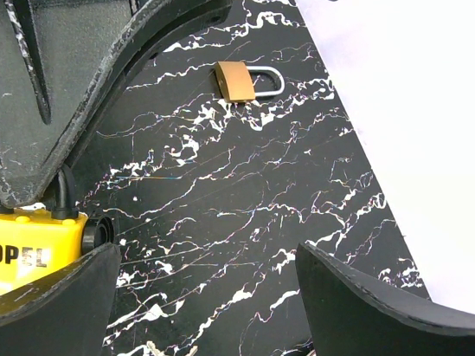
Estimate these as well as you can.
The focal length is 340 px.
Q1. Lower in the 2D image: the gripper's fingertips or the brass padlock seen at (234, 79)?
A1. The gripper's fingertips.

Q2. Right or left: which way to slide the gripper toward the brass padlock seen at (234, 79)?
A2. right

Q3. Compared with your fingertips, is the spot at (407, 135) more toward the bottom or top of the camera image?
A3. Top.

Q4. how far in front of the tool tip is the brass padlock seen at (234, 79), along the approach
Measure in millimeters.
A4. About 338 mm.

